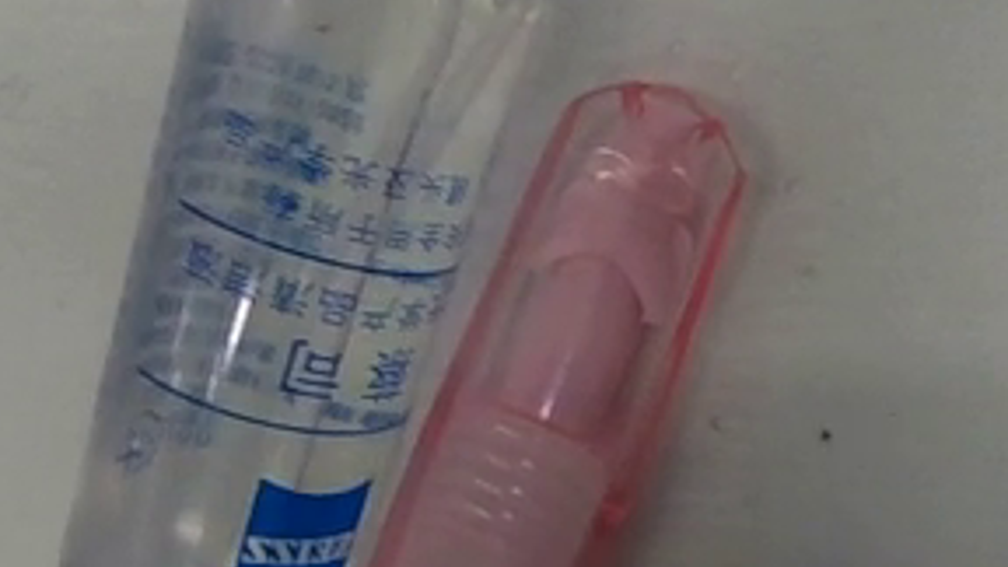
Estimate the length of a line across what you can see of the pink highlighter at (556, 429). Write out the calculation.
Physical size ≈ 2.4 cm
Opposite edges: (445, 384), (649, 467)
Apparent size = √((649 - 445)² + (467 - 384)²) = 220 px
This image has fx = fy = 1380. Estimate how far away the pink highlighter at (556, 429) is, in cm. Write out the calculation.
Depth = focal length × physical size / apparent size = 1380 × 2.4 / 220 = 15.1 cm
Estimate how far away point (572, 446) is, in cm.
14.7
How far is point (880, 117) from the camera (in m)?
0.142
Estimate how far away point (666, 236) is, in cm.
14.0
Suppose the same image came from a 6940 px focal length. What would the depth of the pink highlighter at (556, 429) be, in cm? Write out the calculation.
Depth = focal length × physical size / apparent size = 6940 × 2.4 / 220 = 75.7 cm
